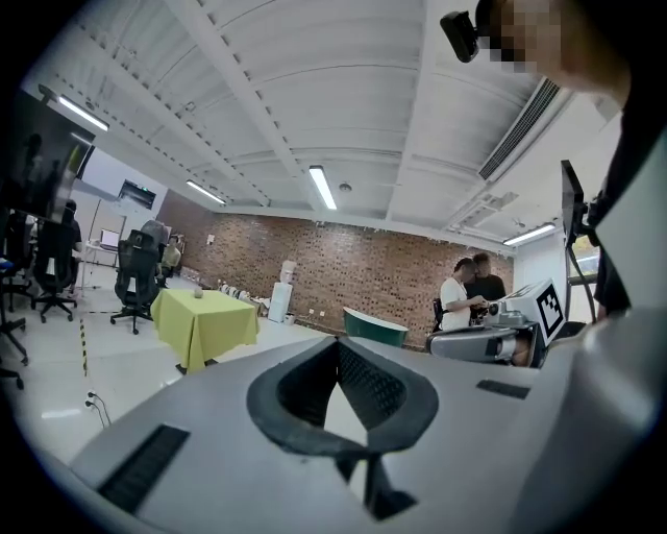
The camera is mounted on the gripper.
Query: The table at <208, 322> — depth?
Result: approximately 86.5 centimeters
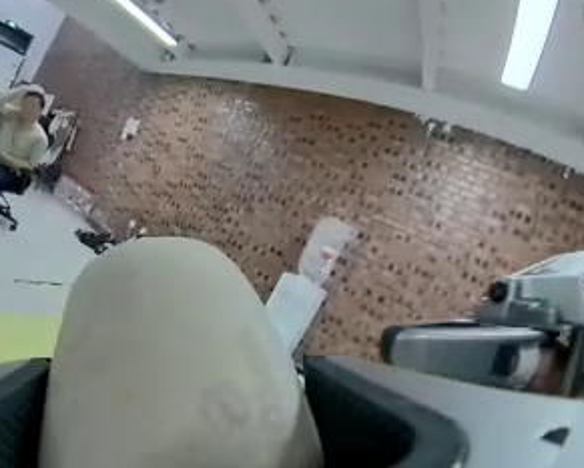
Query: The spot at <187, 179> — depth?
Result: approximately 315.2 centimeters
